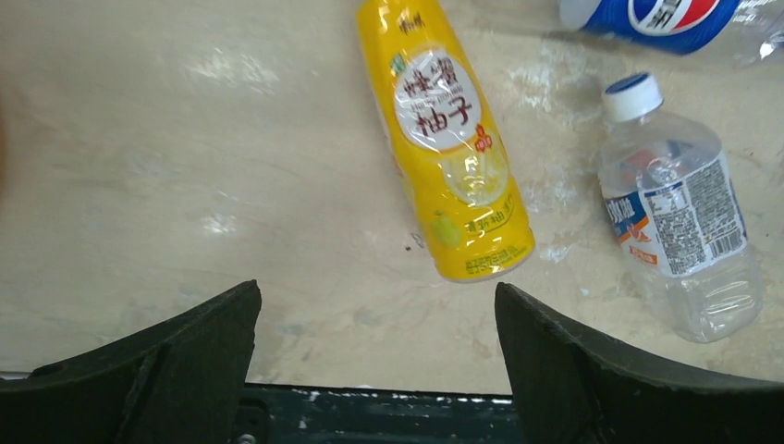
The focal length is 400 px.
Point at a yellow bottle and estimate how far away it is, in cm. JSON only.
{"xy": [445, 139], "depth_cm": 21.9}
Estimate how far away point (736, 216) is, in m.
0.248
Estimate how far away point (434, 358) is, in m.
0.340
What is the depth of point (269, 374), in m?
0.331
